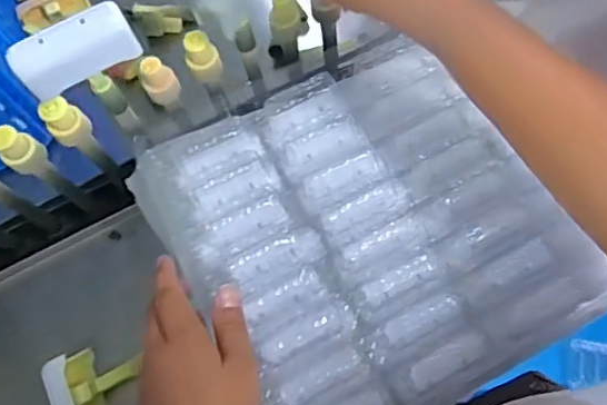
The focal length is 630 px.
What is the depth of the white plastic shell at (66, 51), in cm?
42.0
